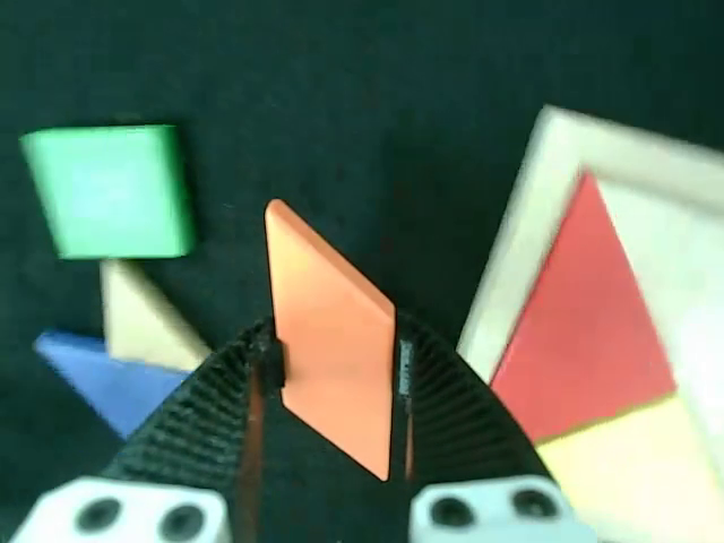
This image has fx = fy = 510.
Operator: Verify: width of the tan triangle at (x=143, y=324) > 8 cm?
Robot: No
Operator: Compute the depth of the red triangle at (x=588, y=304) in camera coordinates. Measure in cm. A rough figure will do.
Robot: 15 cm
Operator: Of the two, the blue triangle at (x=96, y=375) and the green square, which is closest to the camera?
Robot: The green square
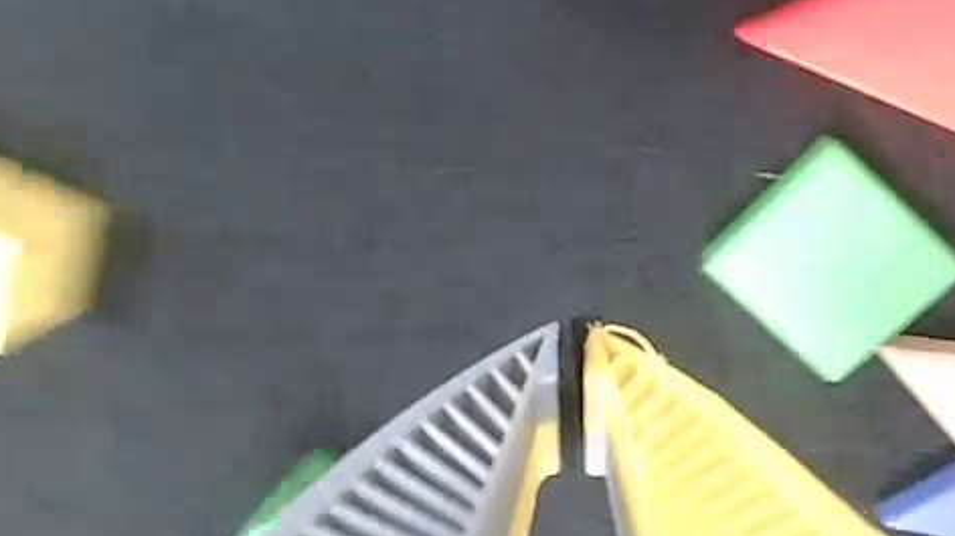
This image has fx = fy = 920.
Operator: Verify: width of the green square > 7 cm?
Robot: No
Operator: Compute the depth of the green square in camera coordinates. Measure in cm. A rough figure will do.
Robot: 17 cm
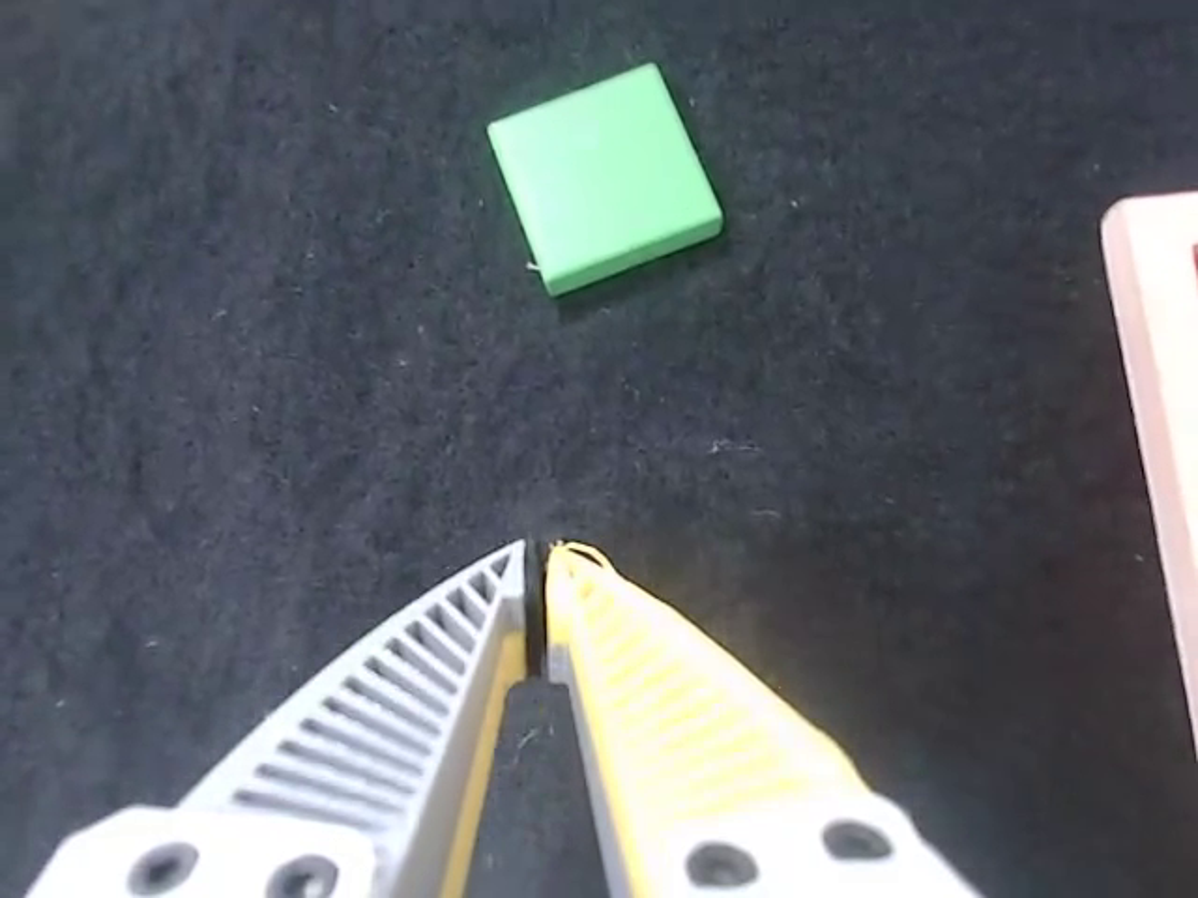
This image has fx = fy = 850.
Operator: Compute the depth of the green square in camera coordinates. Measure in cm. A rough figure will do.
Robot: 16 cm
